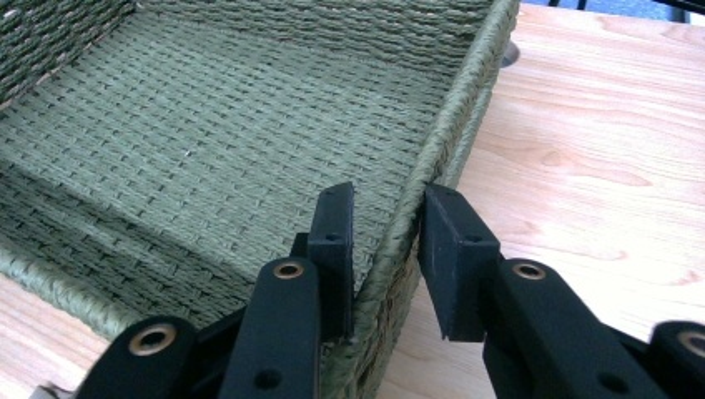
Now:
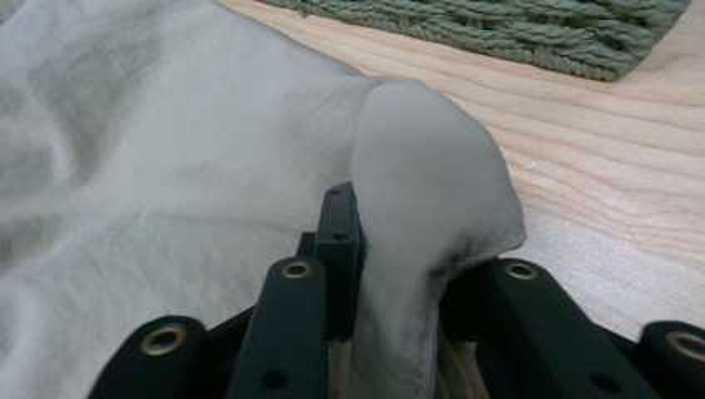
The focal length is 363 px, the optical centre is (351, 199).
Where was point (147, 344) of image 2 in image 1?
on the gripper
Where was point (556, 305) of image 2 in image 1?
on the gripper
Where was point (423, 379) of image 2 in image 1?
out of view
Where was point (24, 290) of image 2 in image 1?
out of view
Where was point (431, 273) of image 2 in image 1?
moved
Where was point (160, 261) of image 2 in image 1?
out of view
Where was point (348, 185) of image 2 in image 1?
moved
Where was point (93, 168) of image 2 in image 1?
out of view
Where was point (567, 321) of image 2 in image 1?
on the gripper
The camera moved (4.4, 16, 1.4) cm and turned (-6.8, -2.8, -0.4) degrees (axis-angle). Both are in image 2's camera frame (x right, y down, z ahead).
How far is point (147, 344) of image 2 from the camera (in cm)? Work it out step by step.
Match in image 1: it moves with the camera, so can't triangulate
Depth by eye ≈ 5.5 cm
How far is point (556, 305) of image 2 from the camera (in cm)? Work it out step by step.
Match in image 1: it moves with the camera, so can't triangulate
Depth by eye ≈ 6.2 cm
